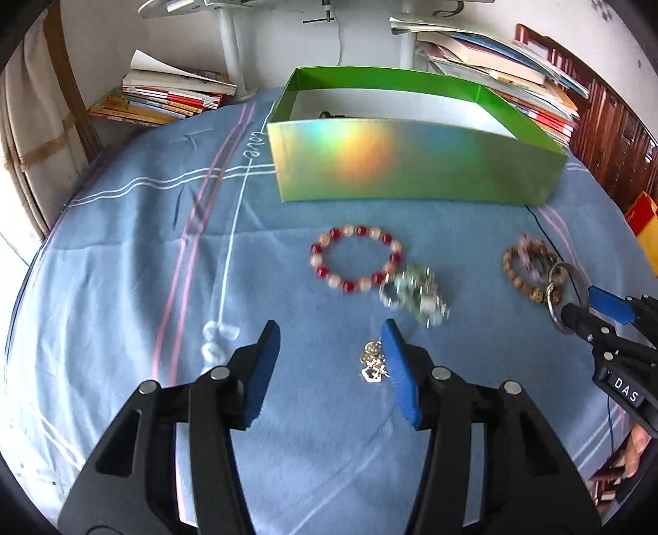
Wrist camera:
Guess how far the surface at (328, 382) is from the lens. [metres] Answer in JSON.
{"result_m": 0.126}
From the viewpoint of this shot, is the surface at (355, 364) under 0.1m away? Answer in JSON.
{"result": false}
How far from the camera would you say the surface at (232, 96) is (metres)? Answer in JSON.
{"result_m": 0.387}
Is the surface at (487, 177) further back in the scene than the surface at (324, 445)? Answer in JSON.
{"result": true}
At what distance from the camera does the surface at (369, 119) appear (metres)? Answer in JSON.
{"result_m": 0.146}
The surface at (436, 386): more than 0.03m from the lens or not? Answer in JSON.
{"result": true}
